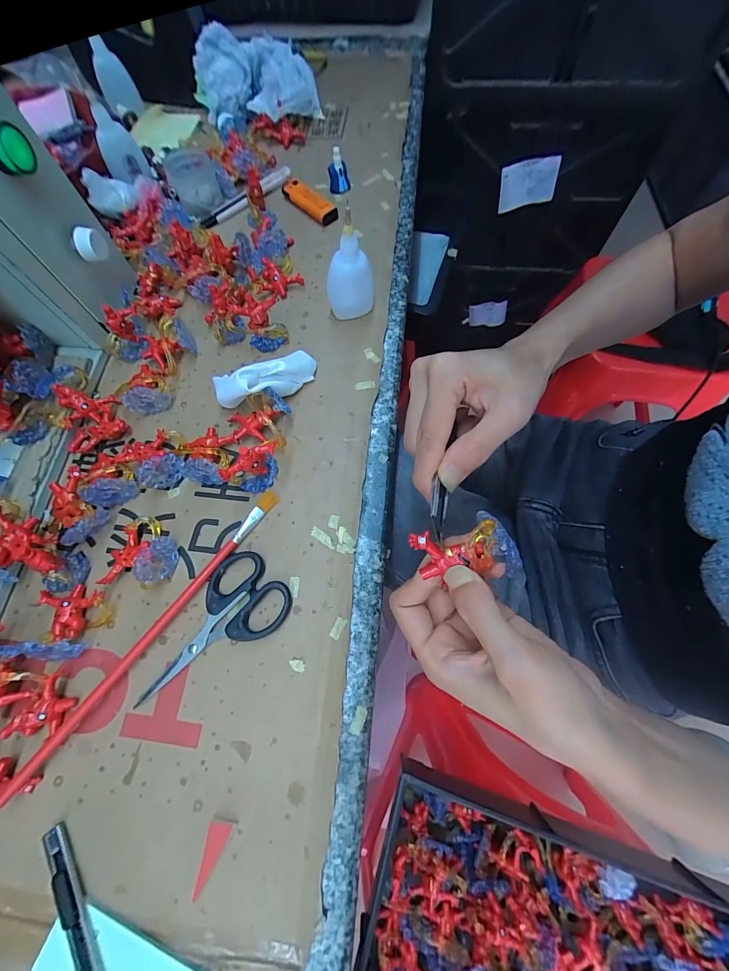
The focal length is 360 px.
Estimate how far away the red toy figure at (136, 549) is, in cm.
28.5
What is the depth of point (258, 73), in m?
0.43
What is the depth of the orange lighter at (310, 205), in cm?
42.2
